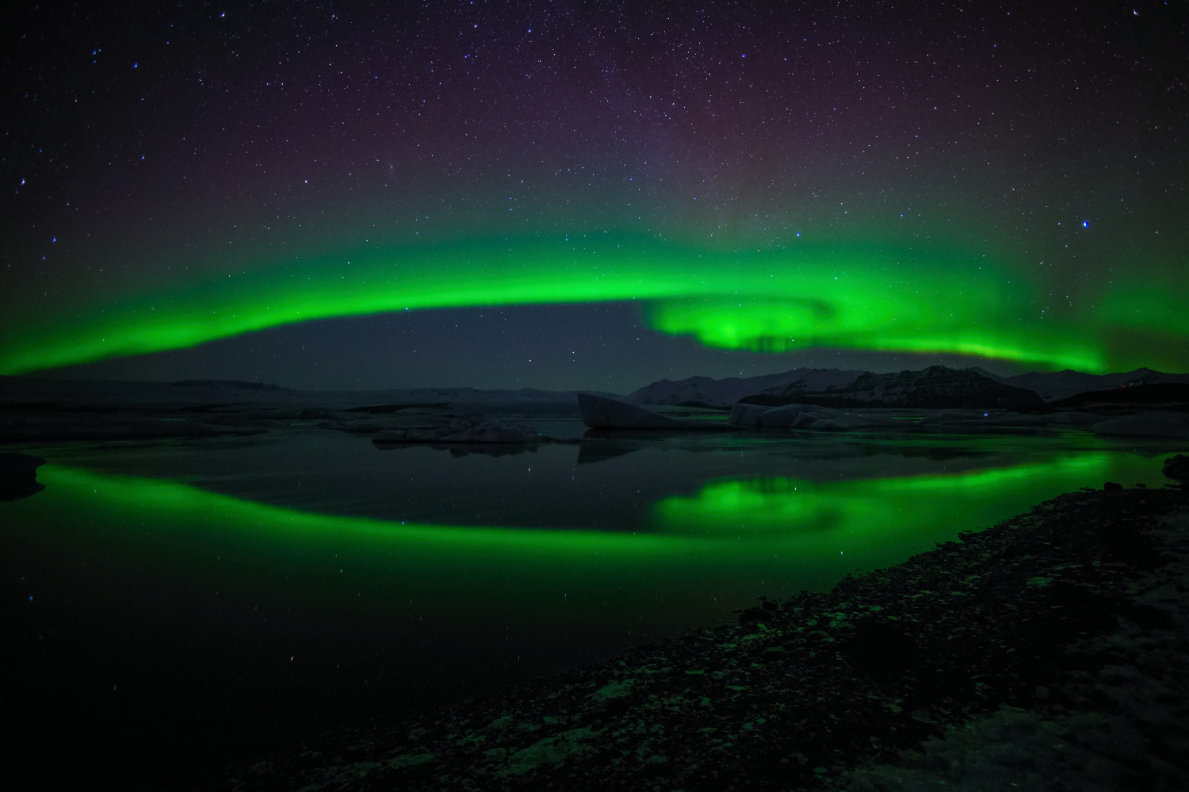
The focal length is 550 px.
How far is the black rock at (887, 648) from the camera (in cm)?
250.4
